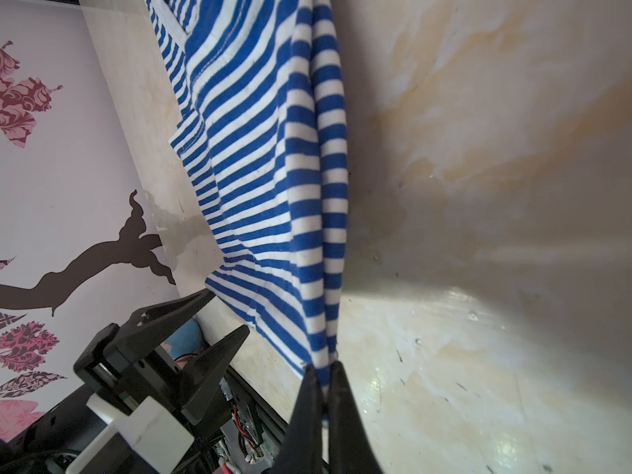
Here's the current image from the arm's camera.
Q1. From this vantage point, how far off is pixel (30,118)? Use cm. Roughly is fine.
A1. About 54 centimeters.

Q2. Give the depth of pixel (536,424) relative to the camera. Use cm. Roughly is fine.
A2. The camera is 9 centimeters from pixel (536,424).

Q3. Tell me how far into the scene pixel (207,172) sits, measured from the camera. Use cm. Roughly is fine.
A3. That's 23 centimeters.

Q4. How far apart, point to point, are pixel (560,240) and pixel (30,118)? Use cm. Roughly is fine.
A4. Around 83 centimeters, point to point.

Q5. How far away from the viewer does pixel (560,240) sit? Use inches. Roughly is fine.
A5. It's about 3 inches away.

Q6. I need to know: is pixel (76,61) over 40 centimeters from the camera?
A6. Yes

